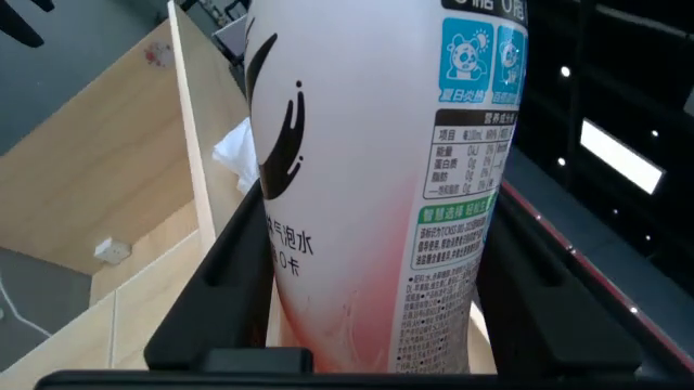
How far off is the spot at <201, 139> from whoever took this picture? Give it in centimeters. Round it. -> 49
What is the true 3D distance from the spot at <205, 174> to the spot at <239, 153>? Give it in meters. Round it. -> 0.05
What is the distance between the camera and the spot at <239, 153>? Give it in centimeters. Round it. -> 45
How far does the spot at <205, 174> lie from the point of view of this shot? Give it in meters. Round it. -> 0.44
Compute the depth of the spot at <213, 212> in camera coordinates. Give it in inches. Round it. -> 16
